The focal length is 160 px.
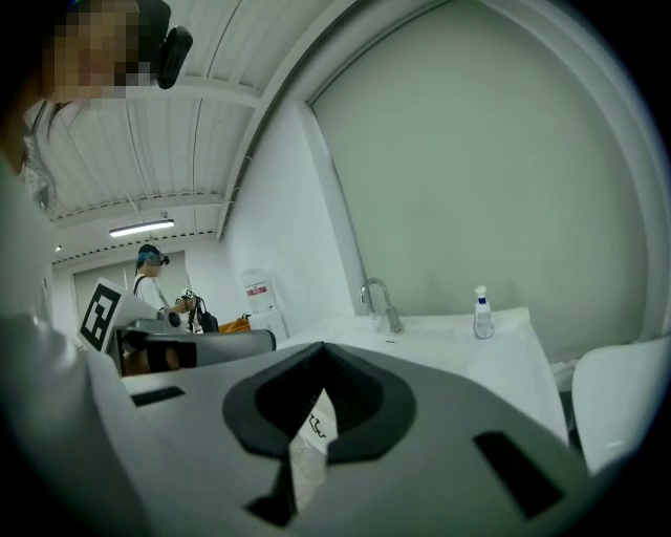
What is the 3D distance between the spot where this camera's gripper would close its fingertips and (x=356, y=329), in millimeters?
722

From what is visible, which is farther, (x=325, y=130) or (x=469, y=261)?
(x=325, y=130)

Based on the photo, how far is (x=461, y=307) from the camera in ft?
1.898

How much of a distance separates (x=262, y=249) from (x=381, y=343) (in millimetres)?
1509

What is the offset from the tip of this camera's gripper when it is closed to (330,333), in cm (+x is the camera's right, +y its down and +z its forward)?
(1.2, 30.2, 71.1)

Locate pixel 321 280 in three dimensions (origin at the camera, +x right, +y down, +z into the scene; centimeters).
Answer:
(-5.6, 8.6, 102.1)

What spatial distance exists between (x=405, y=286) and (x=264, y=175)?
1.551m

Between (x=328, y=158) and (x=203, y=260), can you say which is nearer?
(x=328, y=158)

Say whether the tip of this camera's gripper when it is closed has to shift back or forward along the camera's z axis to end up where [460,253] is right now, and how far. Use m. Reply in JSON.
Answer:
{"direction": "forward", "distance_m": 0.450}

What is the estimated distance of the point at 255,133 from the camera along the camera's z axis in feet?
4.334

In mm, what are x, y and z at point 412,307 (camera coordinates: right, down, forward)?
(433, 212, 758)

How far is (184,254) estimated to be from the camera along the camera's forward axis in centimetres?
297.9

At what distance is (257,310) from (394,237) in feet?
4.630

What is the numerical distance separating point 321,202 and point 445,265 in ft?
2.398

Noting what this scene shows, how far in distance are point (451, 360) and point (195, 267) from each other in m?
4.495

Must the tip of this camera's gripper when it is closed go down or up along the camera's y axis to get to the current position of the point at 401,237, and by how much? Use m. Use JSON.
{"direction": "up", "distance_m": 0.202}

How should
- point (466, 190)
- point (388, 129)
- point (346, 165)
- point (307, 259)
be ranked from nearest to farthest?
point (466, 190) → point (388, 129) → point (346, 165) → point (307, 259)

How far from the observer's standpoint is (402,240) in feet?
2.435

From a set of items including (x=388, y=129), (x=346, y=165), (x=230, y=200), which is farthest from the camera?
(x=230, y=200)

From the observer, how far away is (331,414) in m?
0.364

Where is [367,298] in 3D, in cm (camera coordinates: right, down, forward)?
(22.7, 18.8, 92.9)

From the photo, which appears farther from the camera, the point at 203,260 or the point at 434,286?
the point at 203,260

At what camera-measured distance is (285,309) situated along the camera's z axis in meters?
1.518

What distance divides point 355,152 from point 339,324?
1024 millimetres

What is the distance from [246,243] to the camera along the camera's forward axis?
205.3cm

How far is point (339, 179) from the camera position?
3.093 feet

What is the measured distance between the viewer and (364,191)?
836 millimetres
